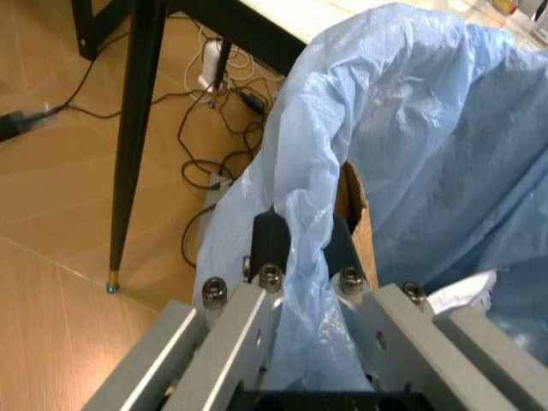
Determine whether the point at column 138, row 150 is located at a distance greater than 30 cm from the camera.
yep
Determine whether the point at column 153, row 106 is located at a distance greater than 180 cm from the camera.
nope
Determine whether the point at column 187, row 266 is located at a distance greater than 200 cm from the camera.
nope
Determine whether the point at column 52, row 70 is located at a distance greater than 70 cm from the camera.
yep
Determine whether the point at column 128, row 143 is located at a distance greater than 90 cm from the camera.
nope
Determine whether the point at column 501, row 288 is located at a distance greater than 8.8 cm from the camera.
yep
